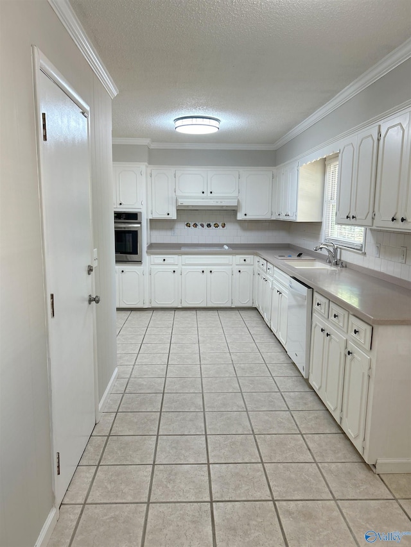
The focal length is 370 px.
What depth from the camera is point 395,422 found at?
2127 millimetres

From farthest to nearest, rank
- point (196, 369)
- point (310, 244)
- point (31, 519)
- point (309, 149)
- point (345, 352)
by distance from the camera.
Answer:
point (310, 244) > point (309, 149) > point (196, 369) > point (345, 352) > point (31, 519)

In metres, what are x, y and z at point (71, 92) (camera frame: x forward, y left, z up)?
(1.99, 0.72, 0.97)

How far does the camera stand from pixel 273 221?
6.19 meters

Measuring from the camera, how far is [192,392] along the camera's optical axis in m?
3.12

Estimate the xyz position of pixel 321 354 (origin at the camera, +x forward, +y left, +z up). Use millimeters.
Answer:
(2859, -892, -623)

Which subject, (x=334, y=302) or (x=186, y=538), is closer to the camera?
(x=186, y=538)

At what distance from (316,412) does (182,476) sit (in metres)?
1.21

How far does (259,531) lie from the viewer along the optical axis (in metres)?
1.75

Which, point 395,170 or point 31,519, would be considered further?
point 395,170

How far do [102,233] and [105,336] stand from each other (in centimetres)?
81

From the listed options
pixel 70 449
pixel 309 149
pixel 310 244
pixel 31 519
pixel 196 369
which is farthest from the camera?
pixel 310 244

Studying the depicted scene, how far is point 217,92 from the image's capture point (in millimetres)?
3305

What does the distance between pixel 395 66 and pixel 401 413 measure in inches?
88.6

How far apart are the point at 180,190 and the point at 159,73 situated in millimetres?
2847

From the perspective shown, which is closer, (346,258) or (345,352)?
(345,352)

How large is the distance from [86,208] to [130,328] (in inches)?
110

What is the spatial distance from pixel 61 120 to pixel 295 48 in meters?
1.59

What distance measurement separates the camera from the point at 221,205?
18.9 feet

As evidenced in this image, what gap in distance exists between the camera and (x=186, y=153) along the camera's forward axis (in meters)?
5.77

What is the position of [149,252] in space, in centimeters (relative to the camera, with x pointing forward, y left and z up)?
(553, 83, 31)

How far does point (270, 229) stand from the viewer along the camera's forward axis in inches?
244

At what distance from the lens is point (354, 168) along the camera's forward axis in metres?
3.05
